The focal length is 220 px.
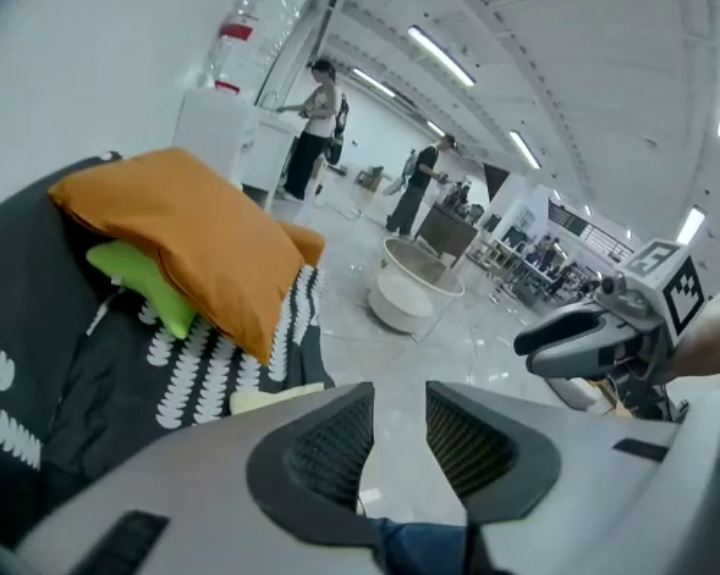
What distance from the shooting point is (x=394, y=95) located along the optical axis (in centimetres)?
388.5

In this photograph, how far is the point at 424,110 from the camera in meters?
3.96

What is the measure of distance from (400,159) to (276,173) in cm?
431.1

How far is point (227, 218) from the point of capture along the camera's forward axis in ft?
1.39

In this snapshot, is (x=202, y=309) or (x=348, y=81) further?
(x=348, y=81)

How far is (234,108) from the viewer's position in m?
0.65

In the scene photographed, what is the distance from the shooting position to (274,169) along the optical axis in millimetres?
1731

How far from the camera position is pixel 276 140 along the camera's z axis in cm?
157.7

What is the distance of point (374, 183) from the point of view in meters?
4.91

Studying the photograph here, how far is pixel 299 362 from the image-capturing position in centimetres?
52.1

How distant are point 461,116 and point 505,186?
2072 mm

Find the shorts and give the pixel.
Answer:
(276, 398)

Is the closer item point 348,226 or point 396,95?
point 348,226

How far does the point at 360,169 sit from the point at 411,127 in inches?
68.47

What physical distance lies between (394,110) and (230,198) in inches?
223.53

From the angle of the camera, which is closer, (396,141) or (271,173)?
(271,173)

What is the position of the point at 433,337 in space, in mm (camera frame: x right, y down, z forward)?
(537, 381, 1538)

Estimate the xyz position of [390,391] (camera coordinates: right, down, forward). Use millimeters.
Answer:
(139, 518, 1025)
